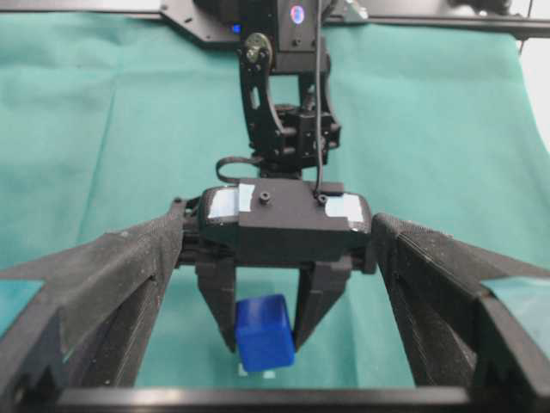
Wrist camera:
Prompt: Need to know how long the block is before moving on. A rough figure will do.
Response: approx. 0.05 m

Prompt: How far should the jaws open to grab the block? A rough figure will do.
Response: approx. 0.04 m

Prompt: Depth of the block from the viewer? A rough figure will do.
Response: approx. 0.35 m

